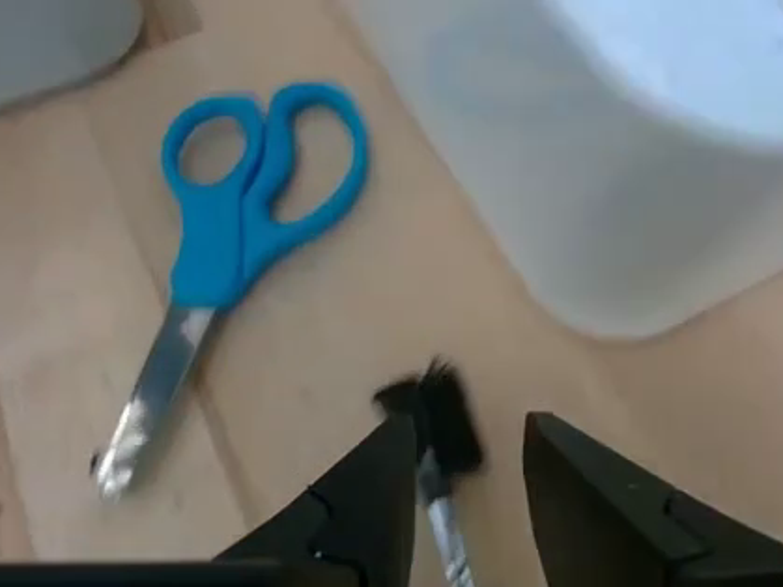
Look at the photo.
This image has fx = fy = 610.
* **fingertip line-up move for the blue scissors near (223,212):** 6.3 centimetres left, 3.2 centimetres up
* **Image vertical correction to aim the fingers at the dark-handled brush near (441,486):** Down
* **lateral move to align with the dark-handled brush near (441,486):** 0.6 centimetres left
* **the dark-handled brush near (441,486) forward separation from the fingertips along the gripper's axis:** 1.8 centimetres
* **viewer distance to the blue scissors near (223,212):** 16.0 centimetres
